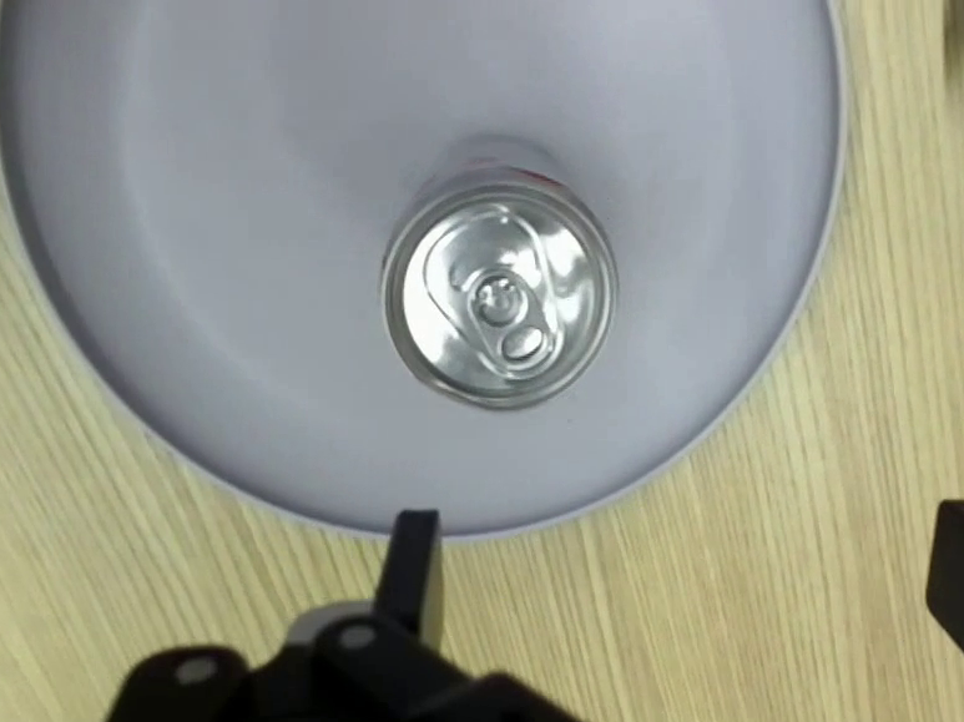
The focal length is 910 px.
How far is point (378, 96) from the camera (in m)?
0.29
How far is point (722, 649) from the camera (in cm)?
37.5
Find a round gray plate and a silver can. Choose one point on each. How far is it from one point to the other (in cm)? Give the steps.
Round gray plate: at (227, 129), depth ≈ 29.3 cm
Silver can: at (499, 278), depth ≈ 20.6 cm
Gap across the image ≈ 10.9 cm
Depth gap = 29.3 − 20.6 = 8.7 cm
Total distance = √(gap across the image² + depth gap²) = √(10.9² + 8.7²) = 13.9 cm
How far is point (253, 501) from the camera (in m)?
0.33
